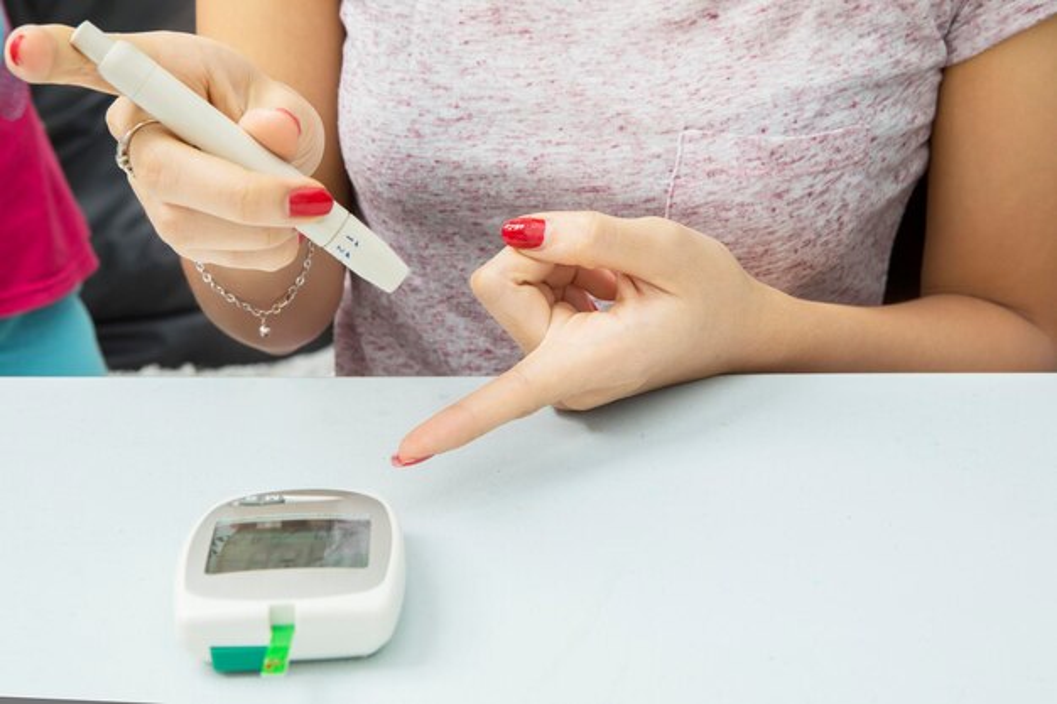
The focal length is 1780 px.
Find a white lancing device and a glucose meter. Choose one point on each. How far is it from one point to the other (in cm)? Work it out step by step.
White lancing device: pixel (232, 147), depth ≈ 57.9 cm
Glucose meter: pixel (291, 579), depth ≈ 51.5 cm
Gap in the image plane ≈ 13.5 cm
Depth gap = 57.9 - 51.5 = 6.4 cm
Total distance = √(gap in the image plane² + depth gap²) = √(13.5² + 6.4²) = 14.9 cm
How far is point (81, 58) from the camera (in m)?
0.552
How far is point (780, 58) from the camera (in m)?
0.725
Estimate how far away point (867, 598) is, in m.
0.538
